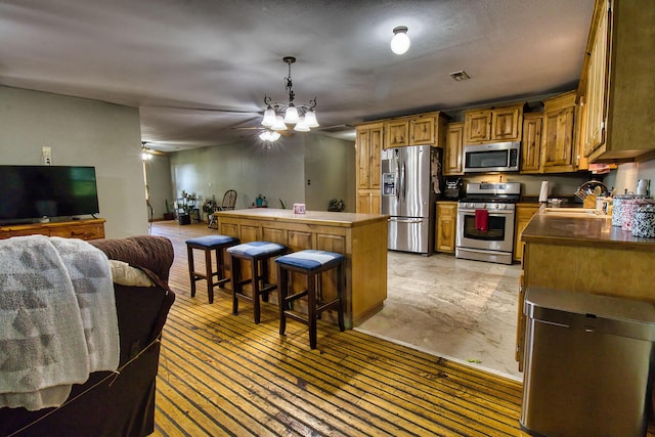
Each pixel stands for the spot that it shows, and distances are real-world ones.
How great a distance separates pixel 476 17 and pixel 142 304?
286 centimetres

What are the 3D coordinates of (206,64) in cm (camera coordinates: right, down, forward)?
(-125, -159, 328)

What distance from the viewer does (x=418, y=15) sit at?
7.72ft

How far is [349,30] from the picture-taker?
2.55 metres

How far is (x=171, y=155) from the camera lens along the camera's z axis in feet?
37.7

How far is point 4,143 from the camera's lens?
3.85 metres

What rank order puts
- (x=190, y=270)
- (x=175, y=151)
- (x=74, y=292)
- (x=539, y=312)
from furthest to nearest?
(x=175, y=151)
(x=190, y=270)
(x=539, y=312)
(x=74, y=292)

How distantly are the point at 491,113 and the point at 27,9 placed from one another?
207 inches

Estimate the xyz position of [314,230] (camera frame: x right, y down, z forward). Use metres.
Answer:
(-0.11, 0.11, 2.85)

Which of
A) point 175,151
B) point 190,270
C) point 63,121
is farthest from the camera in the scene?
point 175,151

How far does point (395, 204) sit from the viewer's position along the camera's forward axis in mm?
5512

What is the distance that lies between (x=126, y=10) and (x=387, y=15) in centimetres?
187

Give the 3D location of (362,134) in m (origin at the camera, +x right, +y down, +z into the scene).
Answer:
(0.67, -1.59, 6.00)

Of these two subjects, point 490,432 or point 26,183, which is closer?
point 490,432

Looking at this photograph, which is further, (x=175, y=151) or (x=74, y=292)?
(x=175, y=151)

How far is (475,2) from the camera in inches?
86.9

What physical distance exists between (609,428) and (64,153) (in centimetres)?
589

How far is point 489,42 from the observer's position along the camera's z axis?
111 inches

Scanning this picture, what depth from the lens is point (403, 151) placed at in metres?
5.34

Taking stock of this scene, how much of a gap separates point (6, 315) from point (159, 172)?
11.8 meters

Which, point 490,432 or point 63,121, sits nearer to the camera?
point 490,432

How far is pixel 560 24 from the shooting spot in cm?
251

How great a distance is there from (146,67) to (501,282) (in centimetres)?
468
